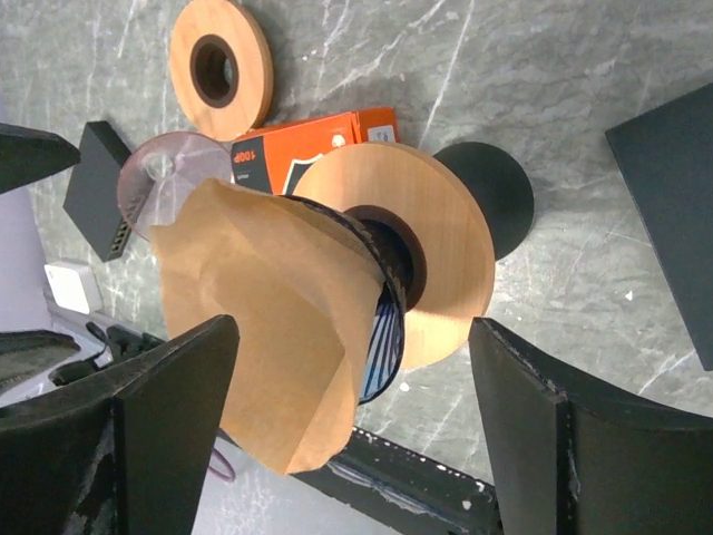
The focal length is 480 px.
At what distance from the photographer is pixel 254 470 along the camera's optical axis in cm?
65.6

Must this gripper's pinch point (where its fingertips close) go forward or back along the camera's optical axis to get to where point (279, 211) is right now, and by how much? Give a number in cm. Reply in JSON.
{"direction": "forward", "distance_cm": 1.9}

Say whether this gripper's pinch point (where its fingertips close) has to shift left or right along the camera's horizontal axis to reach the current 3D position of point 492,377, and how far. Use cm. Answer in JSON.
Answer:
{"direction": "right", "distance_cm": 3.6}

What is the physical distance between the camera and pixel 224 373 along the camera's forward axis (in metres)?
0.140

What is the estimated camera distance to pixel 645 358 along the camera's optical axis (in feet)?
1.074

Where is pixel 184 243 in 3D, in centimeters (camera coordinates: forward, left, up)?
(17.6, 6.2, 0.9)

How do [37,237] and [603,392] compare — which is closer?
[603,392]

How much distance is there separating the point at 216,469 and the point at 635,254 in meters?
0.634

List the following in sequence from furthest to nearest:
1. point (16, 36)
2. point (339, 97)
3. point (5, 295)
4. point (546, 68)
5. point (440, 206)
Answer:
point (5, 295) → point (16, 36) → point (339, 97) → point (546, 68) → point (440, 206)

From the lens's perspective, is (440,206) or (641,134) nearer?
(440,206)

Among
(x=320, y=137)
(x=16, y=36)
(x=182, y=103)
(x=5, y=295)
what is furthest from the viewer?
(x=5, y=295)

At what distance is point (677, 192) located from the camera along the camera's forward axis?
0.869 feet

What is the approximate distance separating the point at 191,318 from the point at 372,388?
74 millimetres

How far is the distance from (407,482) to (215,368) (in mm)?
424

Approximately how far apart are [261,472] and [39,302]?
51.5cm

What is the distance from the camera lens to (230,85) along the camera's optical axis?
455mm

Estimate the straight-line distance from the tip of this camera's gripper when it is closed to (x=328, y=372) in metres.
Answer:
0.019

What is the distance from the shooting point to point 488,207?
0.303 m

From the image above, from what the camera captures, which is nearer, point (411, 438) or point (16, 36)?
point (411, 438)

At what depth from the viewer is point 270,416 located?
170 millimetres

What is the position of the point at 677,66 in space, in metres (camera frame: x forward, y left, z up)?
(0.266, -0.183, 0.114)

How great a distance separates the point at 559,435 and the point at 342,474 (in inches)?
20.28

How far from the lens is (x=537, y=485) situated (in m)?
0.090

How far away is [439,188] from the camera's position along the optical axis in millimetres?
217

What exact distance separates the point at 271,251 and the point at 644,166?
0.227 meters

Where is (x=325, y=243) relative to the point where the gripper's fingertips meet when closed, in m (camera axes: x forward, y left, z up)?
(0.019, 0.010, 0.026)

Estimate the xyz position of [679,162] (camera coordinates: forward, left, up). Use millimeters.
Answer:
(260, -179, 58)
